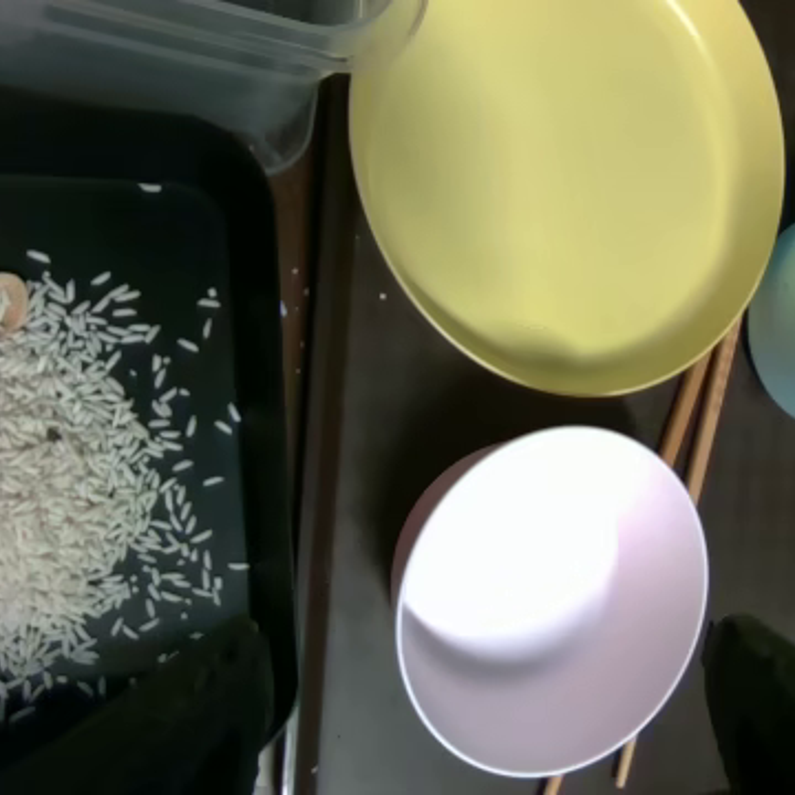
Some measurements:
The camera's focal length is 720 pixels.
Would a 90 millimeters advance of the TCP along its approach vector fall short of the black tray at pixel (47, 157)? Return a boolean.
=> True
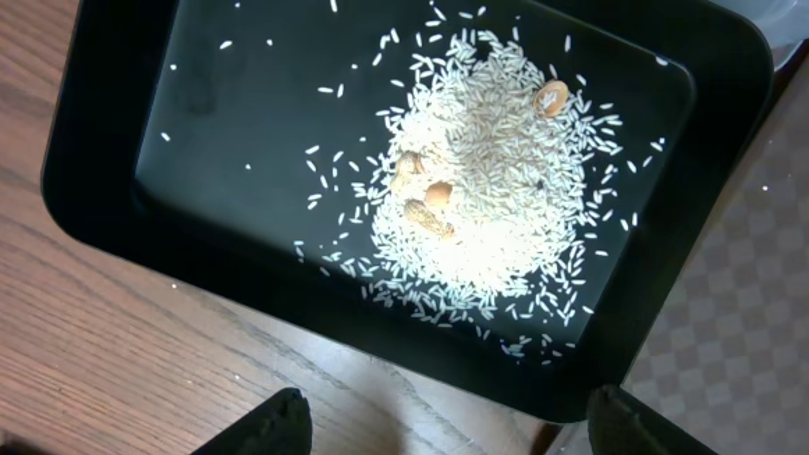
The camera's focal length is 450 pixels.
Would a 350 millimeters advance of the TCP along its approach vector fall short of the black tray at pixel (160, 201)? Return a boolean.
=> False
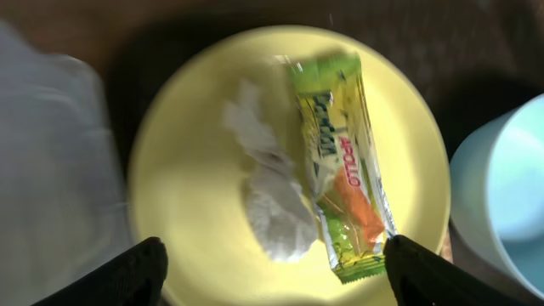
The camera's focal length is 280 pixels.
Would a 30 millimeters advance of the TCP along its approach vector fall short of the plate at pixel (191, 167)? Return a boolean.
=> True
